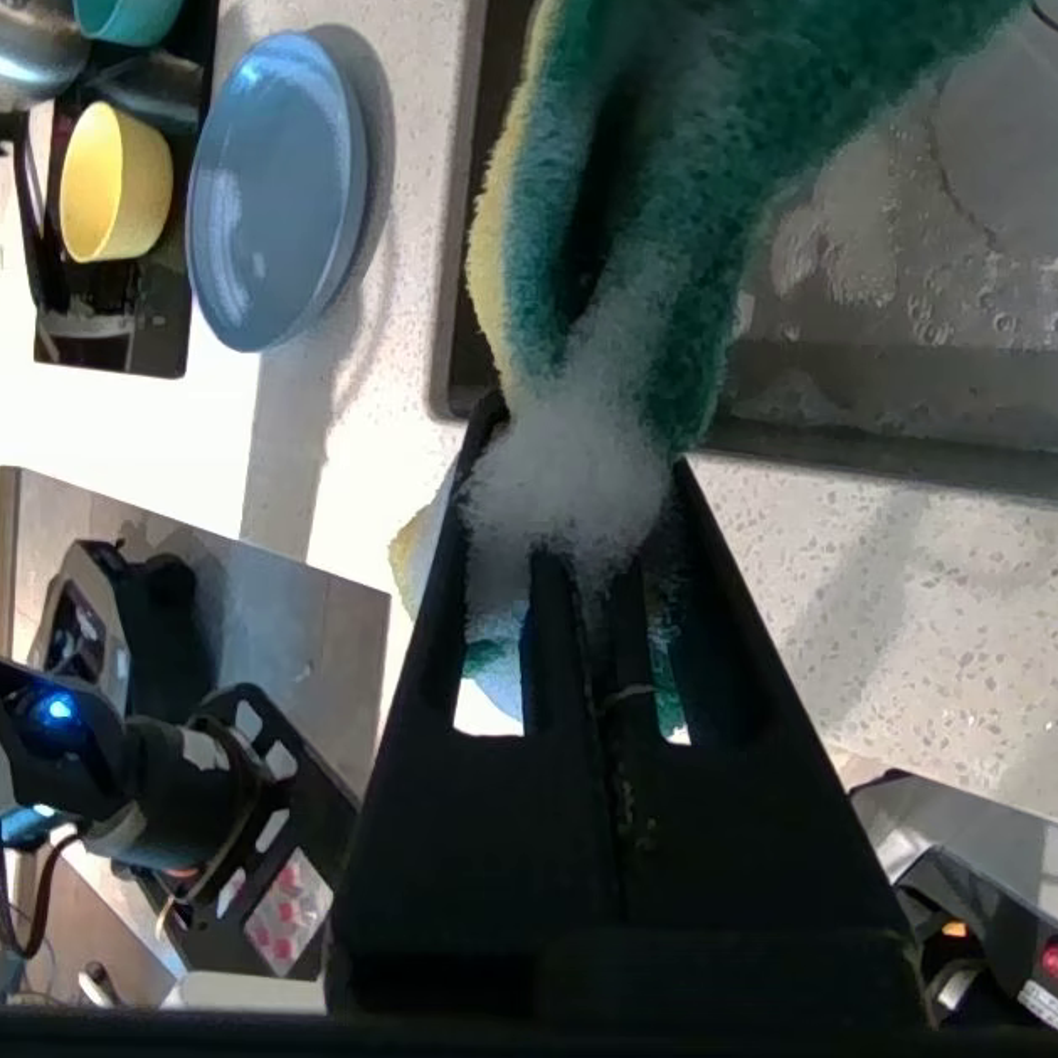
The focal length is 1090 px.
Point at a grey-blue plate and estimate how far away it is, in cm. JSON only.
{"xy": [273, 192], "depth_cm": 73.4}
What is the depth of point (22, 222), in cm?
106.5
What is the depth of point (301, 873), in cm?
66.6
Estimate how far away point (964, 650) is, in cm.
37.6
